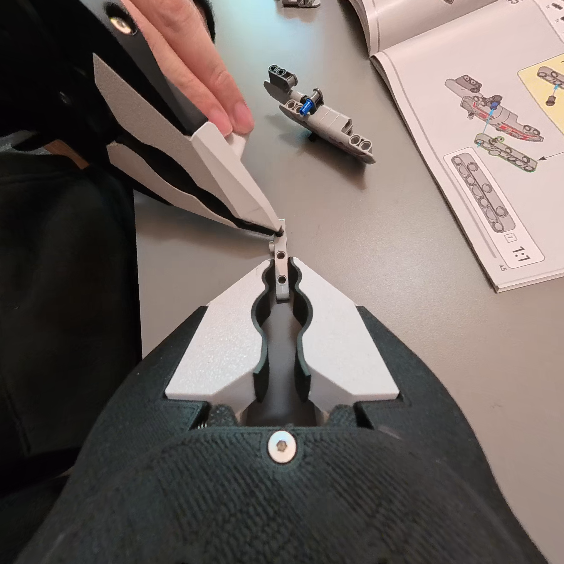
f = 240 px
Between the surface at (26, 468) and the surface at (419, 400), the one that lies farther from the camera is the surface at (26, 468).
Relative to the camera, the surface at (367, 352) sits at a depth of 7.5 cm.
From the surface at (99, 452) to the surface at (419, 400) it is 7.7 cm.
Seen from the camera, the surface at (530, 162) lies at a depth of 13.6 cm.
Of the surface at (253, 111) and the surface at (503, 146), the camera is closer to the surface at (503, 146).
